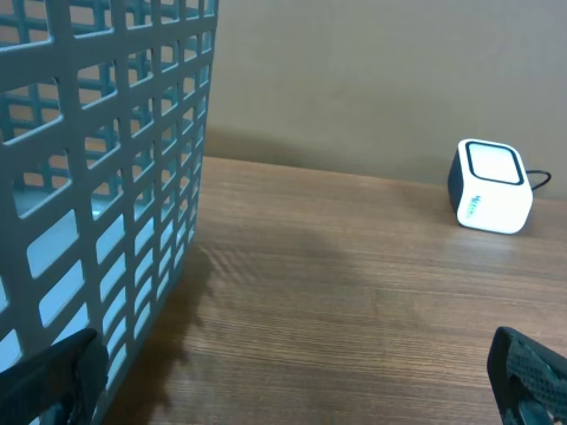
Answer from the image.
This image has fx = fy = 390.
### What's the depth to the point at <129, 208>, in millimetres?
191 millimetres

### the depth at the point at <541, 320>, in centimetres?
36.1 centimetres

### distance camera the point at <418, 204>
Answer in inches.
21.7 inches

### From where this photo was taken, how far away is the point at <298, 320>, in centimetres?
33.6 centimetres

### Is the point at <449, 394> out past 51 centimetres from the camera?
No

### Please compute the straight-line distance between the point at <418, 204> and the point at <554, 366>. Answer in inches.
19.9 inches

